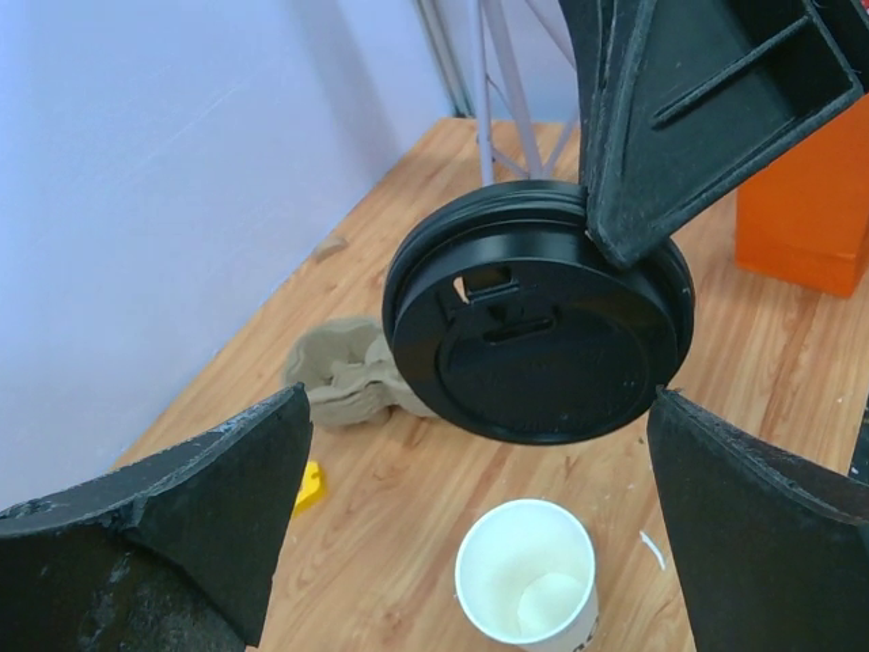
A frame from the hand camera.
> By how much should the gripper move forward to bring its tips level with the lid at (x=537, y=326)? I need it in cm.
1.7 cm
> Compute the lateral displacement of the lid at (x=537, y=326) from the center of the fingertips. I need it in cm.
right by 1.5 cm
